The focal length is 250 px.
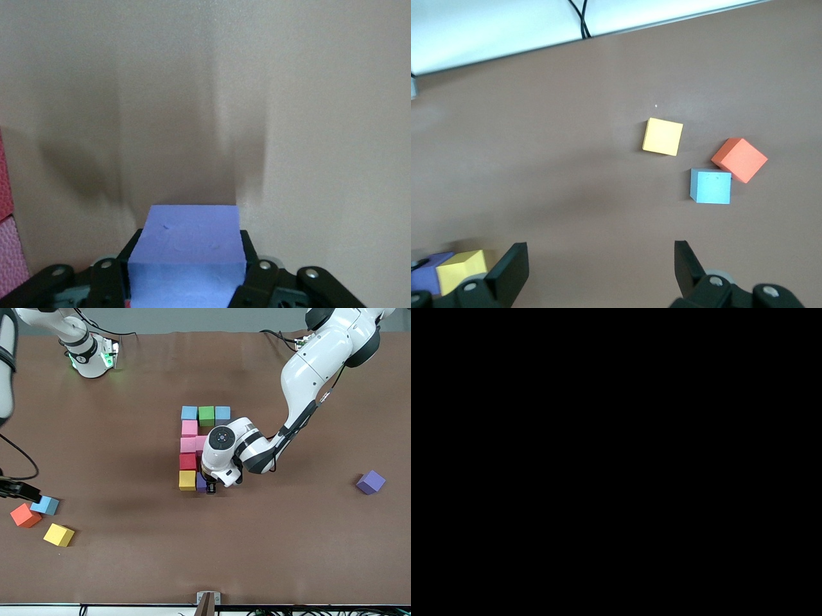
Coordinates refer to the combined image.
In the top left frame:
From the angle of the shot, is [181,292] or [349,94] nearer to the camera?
[181,292]

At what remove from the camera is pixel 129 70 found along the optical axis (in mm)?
148

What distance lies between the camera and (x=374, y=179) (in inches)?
6.86

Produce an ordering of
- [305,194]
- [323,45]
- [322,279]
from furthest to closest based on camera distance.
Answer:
[305,194] > [323,45] > [322,279]

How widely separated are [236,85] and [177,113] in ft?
0.134

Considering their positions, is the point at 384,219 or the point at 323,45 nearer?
the point at 323,45

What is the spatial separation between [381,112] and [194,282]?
0.514 feet

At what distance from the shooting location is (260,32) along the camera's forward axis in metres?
0.146

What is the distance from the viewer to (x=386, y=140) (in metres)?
0.167

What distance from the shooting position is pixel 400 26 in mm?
150

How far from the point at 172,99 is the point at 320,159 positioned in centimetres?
10.6

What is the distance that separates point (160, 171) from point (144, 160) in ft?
0.041

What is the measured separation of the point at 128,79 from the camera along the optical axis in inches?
5.87

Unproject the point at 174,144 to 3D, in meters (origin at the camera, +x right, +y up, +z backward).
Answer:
(-0.021, 0.008, -0.160)

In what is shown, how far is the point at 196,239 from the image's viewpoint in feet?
0.436

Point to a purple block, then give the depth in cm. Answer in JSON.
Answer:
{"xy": [187, 257], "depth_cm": 12.0}

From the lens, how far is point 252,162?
16.6 cm

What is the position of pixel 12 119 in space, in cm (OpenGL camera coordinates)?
(-12.0, 2.3, -15.1)
